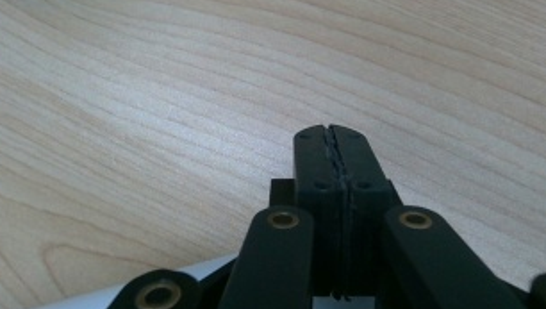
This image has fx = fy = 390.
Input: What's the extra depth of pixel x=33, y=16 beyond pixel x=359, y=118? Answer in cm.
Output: About 2.8 centimetres further away.
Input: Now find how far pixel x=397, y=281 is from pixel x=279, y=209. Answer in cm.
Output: Somewhere around 2.5 centimetres.
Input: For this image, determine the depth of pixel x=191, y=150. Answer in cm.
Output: 13.3 centimetres.
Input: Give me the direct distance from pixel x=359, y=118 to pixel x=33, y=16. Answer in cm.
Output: I get 13.6 centimetres.
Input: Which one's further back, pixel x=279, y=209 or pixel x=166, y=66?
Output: Pixel x=166, y=66 sits farther back.
